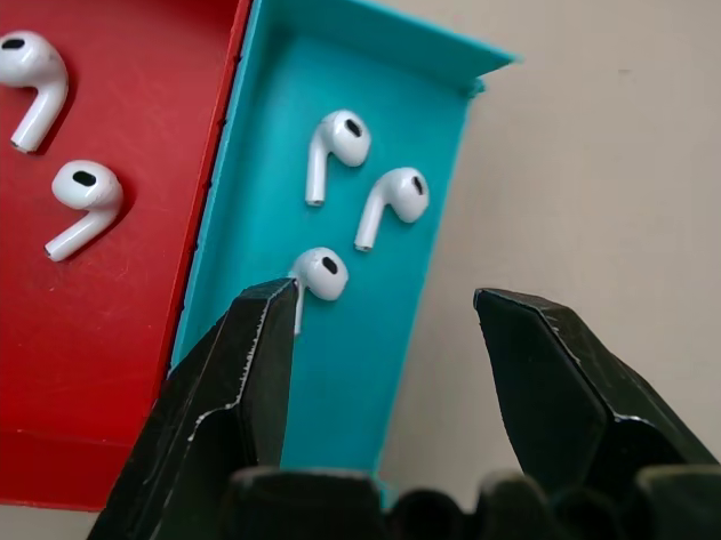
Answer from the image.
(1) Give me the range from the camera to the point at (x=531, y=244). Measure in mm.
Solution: 166 millimeters
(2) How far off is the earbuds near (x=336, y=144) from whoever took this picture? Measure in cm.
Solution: 14.4 centimeters
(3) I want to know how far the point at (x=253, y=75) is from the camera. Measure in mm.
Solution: 131 millimeters
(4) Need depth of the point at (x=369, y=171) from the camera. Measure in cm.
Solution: 15.4 centimeters
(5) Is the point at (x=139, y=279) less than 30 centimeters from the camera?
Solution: Yes
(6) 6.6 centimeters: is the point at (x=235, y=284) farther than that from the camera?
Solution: Yes
